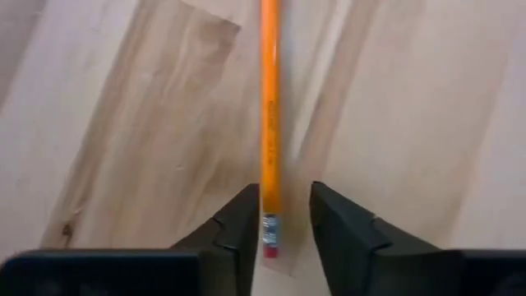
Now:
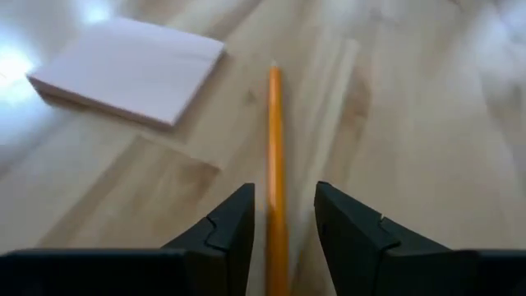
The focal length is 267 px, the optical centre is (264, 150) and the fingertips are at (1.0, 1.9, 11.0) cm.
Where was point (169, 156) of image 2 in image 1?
[186, 11]
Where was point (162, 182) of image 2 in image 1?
[185, 41]
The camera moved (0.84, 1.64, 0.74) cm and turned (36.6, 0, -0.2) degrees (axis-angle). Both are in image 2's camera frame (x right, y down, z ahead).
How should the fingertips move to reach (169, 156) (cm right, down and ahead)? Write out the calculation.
In image 1: (186, 11)
Lens distortion: small
With the camera's turn undone = (186, 11) rotated by (-36.6, 0, 0.2) degrees = (194, 193)
Disparity in y = 193 − 156 = 37 px
Pixels from centre = 193 − 150 = 43 px
Depth = (focal length × move down − pixels from centre × move ahead) / disparity = (267 × 1.64 − 43 × 0.74) / 37 = (437.88 − 31.82) / 37 = 406.06 / 37 = 11.0 cm
Right of the camera = (x − centre x) × depth / focal length = (169 − 264) × 11.0 / 267 = -3.9 cm
Down from the camera = (y − centre y) × depth / focal length = (156 − 150) × 11.0 / 267 = 0.2 cm
Offset = (right, down, depth) − fingertips = (-3.9, 0.2, 11.0) − (1.0, 1.9, 11.0) = (-4.9, -1.7, 0.0) cm
Between the fingers? maybe
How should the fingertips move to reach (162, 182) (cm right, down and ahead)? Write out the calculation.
In image 1: (185, 41)
Lens distortion: small
With the camera's turn undone = (185, 41) rotated by (-36.6, 0, 0.2) degrees = (189, 218)
Disparity in y = 218 − 182 = 36 px
Pixels from centre = 218 − 150 = 68 px
Depth = (focal length × move down − pixels from centre × move ahead) / disparity = (267 × 1.64 − 68 × 0.74) / 36 = (437.88 − 50.32) / 36 = 387.56 / 36 = 10.8 cm
Right of the camera = (x − centre x) × depth / focal length = (162 − 264) × 10.8 / 267 = -4.1 cm
Down from the camera = (y − centre y) × depth / focal length = (182 − 150) × 10.8 / 267 = 1.3 cm
Offset = (right, down, depth) − fingertips = (-4.1, 1.3, 10.8) − (1.0, 1.9, 11.0) = (-5.1, -0.6, -0.2) cm
Between the fingers? no
